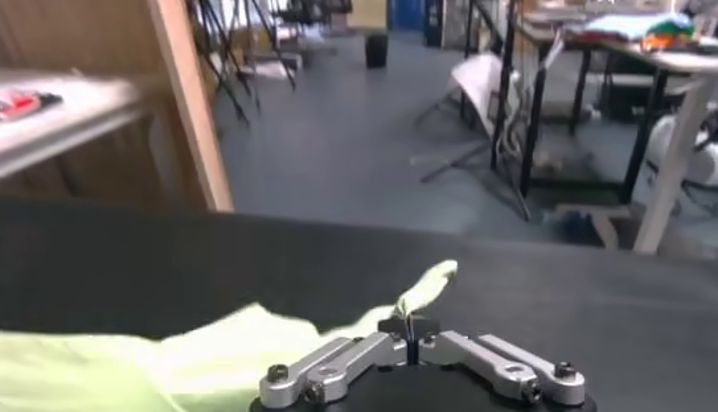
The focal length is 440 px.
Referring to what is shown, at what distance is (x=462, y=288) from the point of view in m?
0.334

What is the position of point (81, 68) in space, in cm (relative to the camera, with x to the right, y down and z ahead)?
(-78.8, -39.2, 129.5)

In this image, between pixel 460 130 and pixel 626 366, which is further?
pixel 460 130

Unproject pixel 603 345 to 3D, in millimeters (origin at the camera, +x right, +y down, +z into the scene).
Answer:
(164, 93, 277)

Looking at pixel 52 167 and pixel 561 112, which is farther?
pixel 561 112

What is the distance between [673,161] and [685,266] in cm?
115.4

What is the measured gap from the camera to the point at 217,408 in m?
0.239

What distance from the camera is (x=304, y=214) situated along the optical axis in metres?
2.085

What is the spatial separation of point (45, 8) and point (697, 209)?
8.478 ft

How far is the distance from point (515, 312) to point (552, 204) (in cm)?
190.5

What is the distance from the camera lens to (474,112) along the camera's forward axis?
125.92 inches

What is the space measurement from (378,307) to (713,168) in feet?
8.073

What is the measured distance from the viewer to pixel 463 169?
7.968 feet

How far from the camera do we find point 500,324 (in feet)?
0.980

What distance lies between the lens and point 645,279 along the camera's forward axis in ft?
1.087

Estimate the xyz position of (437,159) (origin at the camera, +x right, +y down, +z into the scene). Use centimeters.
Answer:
(46.8, -27.8, 258.6)

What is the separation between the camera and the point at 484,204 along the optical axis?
2.073 metres

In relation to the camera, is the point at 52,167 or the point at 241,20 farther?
the point at 241,20

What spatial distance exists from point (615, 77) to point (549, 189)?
1674 millimetres

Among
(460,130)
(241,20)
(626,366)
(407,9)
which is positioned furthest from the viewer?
(407,9)

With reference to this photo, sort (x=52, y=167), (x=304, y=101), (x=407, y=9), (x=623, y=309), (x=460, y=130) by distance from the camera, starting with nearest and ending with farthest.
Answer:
1. (x=623, y=309)
2. (x=52, y=167)
3. (x=460, y=130)
4. (x=304, y=101)
5. (x=407, y=9)

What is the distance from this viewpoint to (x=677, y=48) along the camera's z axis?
45.77 inches

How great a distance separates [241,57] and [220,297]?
4838mm
